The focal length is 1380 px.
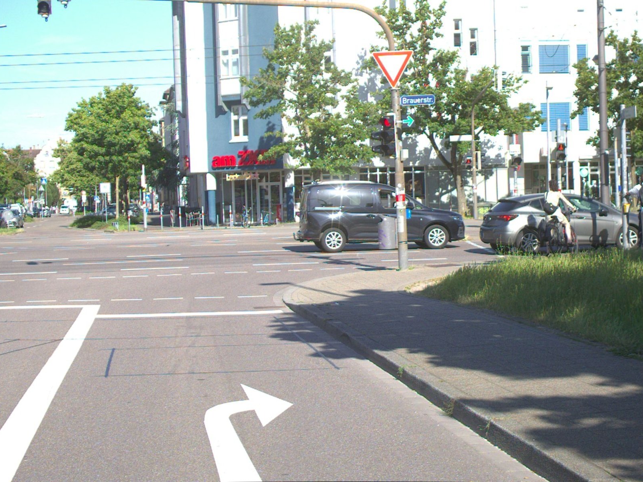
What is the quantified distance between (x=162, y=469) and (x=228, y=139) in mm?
69827

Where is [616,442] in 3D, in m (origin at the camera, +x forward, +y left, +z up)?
(8.08, -1.73, -1.18)

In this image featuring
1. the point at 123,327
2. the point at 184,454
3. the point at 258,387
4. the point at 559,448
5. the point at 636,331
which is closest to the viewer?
the point at 559,448

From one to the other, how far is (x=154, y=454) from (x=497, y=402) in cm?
257

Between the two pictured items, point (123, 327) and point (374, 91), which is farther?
point (374, 91)

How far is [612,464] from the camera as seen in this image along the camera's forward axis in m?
7.42

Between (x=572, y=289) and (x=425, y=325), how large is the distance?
5.55ft

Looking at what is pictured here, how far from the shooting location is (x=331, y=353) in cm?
1430

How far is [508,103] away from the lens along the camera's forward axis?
69.6 meters

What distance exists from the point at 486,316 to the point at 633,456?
8.46 metres

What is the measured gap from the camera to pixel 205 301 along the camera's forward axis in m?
22.5

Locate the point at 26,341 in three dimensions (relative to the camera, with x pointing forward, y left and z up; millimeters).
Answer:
(16133, 3447, -1165)

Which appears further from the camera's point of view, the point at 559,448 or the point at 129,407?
the point at 129,407

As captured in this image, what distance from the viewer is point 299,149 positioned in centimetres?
6935

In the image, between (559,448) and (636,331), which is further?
(636,331)

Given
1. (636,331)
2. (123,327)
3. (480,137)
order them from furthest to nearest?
(480,137), (123,327), (636,331)

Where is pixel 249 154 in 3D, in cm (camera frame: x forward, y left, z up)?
(7661, 399, 482)

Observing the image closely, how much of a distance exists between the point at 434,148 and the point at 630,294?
63.8 meters

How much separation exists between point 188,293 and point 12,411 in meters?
13.8

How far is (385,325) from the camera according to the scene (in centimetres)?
1568

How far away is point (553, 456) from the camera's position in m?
7.70

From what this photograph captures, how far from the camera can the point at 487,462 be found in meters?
8.16

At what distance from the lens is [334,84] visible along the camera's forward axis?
67245 millimetres
